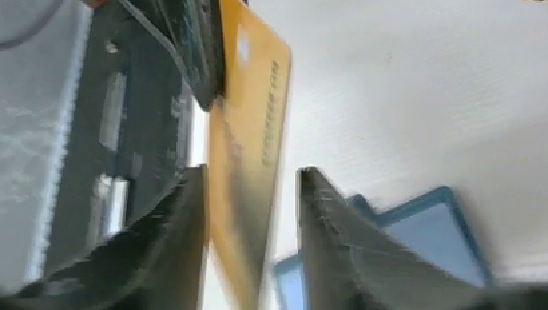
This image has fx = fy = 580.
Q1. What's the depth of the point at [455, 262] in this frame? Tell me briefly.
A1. Looking through the camera, the point at [455, 262] is about 10.6 inches away.

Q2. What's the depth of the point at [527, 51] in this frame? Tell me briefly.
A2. Looking through the camera, the point at [527, 51] is about 12.1 inches away.

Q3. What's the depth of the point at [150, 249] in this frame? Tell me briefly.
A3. Looking through the camera, the point at [150, 249] is about 3.6 inches away.

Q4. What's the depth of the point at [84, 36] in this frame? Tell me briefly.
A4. Looking through the camera, the point at [84, 36] is about 20.2 inches away.

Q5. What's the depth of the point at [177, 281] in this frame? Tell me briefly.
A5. Looking through the camera, the point at [177, 281] is about 4.2 inches away.

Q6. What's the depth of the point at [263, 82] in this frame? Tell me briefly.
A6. Looking through the camera, the point at [263, 82] is about 5.4 inches away.

